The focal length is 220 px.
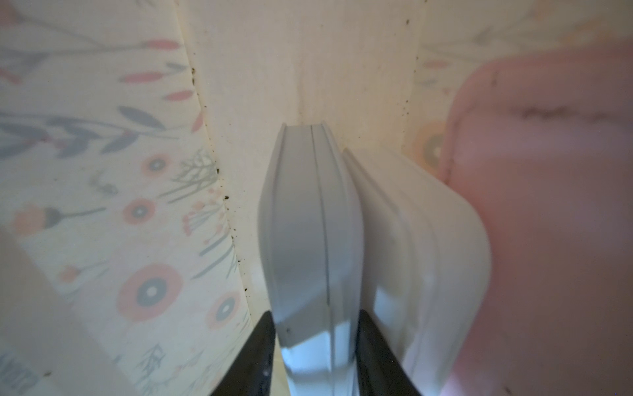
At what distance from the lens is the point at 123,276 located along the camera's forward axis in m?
0.228

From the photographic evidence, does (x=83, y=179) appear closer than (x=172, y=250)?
Yes

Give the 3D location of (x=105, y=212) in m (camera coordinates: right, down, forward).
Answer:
(-0.199, 0.015, 0.211)

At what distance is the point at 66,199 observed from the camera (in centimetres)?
19.3

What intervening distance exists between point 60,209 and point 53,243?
28 millimetres

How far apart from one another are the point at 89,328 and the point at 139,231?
0.096 metres

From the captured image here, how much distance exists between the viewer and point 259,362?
0.231ft

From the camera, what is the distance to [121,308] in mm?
233

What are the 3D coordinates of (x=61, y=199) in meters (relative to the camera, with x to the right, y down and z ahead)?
(-0.219, 0.003, 0.191)

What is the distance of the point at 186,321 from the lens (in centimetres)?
28.4

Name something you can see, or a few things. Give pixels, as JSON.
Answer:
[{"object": "white case", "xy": [410, 240]}, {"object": "grey pencil case", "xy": [309, 222]}, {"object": "pink case", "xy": [548, 205]}]

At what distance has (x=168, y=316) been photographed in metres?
0.267

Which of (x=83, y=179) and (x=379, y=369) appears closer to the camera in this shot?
(x=379, y=369)

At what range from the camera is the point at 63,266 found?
19.7 centimetres

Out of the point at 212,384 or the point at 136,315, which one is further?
the point at 212,384

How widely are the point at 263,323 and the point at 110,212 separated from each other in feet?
0.730

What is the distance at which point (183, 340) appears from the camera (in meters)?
0.285

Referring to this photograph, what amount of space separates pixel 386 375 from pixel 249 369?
39 millimetres
